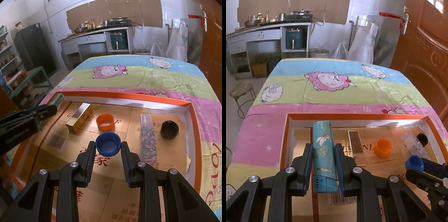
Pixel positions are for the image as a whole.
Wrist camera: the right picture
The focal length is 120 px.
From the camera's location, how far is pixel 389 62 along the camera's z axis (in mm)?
1256

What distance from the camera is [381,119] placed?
0.677ft

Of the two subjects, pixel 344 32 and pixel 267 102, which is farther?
pixel 344 32

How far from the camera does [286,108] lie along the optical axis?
0.715ft

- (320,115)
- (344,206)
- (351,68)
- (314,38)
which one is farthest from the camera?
(314,38)

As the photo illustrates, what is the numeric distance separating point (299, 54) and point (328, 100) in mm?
1417

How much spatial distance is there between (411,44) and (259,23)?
156.2cm

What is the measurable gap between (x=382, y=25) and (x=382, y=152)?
71.75 inches

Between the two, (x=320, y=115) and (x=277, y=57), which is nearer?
(x=320, y=115)

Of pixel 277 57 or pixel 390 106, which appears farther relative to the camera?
pixel 277 57

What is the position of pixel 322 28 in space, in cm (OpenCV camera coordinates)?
(-18.6, -122.9, 147.0)

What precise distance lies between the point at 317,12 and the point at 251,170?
1945 mm

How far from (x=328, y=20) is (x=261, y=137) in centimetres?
189.2

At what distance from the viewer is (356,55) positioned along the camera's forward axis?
4.145 feet

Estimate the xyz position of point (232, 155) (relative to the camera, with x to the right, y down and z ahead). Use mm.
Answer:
(-158, 68, 124)

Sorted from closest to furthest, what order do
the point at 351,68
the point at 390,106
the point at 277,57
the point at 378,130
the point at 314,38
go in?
1. the point at 378,130
2. the point at 390,106
3. the point at 351,68
4. the point at 277,57
5. the point at 314,38

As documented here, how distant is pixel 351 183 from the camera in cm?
7.1

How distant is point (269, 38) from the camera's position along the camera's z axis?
1084mm

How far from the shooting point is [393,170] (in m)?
0.153

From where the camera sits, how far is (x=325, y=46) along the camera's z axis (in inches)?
65.78

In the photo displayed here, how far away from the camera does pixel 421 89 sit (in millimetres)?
620

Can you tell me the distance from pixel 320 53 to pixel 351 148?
161.5cm

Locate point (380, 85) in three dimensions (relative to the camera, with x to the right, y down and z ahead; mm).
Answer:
(132, -78, 346)
